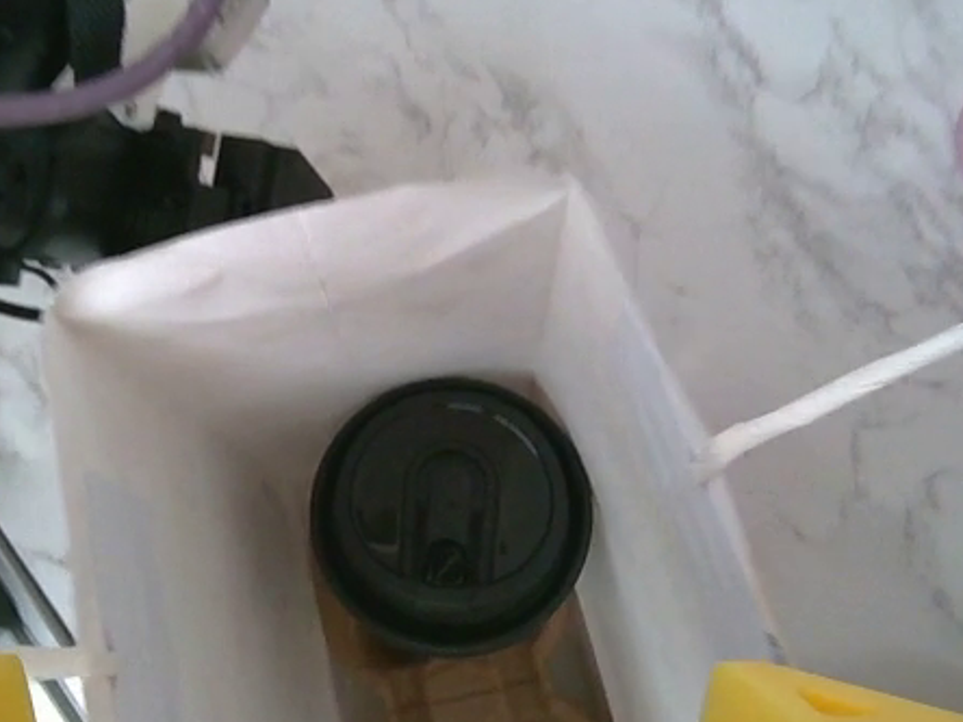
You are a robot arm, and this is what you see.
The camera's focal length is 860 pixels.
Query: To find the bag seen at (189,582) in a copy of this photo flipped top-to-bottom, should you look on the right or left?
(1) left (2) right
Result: (1)
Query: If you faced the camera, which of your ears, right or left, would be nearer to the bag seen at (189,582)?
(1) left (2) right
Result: (2)
